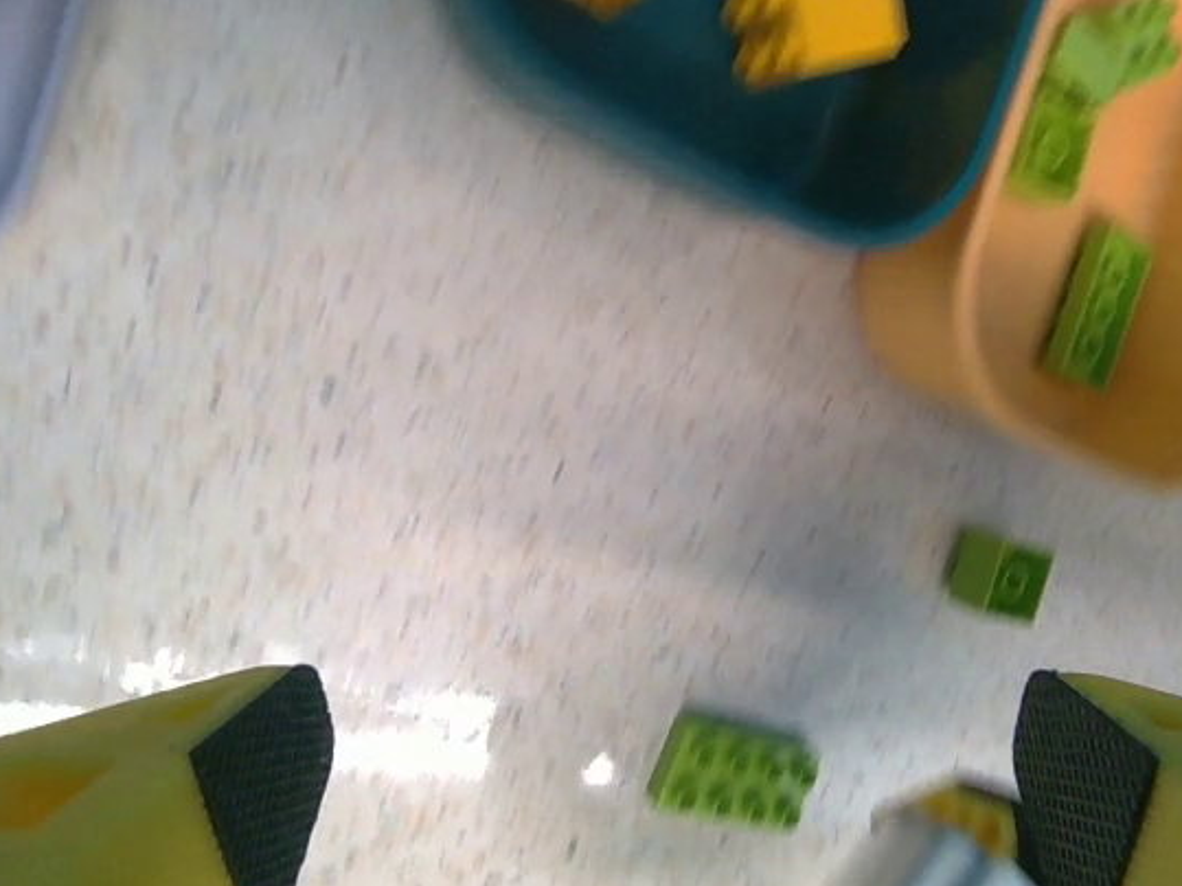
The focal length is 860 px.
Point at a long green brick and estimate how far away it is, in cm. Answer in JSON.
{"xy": [731, 773], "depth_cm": 29.8}
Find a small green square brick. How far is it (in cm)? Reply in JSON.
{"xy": [998, 575], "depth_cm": 33.6}
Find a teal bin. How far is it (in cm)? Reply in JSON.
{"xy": [862, 158], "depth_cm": 27.6}
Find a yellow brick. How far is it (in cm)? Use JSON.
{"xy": [819, 12], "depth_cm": 24.9}
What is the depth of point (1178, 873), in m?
0.065
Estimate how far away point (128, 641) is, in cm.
22.0
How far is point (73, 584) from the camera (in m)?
0.213
